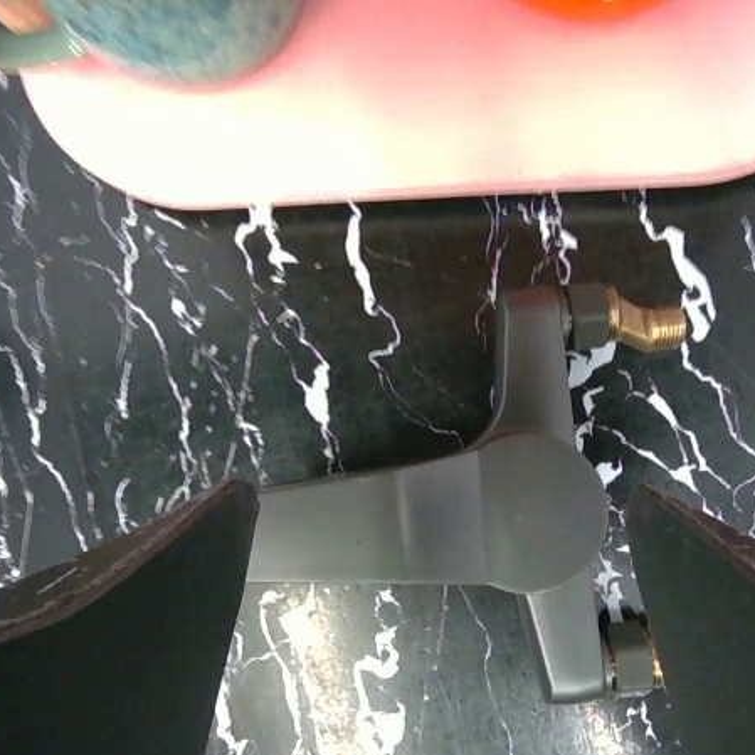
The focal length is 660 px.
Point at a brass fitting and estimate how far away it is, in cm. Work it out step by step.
Pixel: (644, 328)
Edge pixels: (609, 313), (685, 337)
Apparent span = sqrt((685 - 609)^2 + (337 - 313)^2) = 80 px
Physical span: about 3.4 cm
Depth = focal length * physical span / apparent span = 660 * 3.4 / 80 = 28.1 cm
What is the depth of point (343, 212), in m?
0.32
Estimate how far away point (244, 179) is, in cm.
29.4
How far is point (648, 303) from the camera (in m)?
0.30
